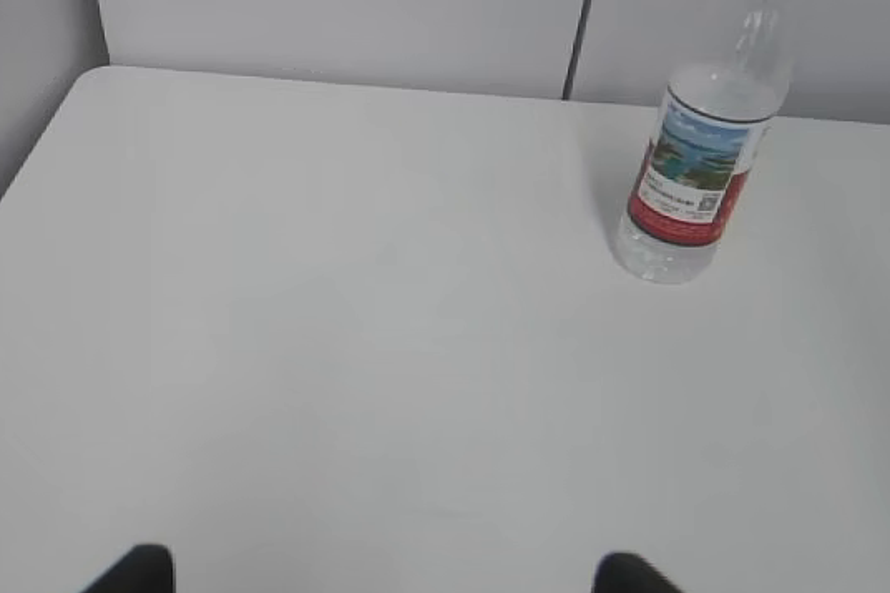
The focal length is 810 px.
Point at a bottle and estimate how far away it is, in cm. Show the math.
Location: (719, 107)
Edges: (660, 116), (752, 157)
Apparent span = √((752 - 660)² + (157 - 116)²) = 101 px
Physical span ≈ 5.7 cm
Distance = focal length · physical span / apparent span = 810 · 5.7 / 101 = 45.7 cm
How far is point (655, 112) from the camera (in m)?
0.69
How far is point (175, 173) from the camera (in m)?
0.60
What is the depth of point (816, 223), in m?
0.59
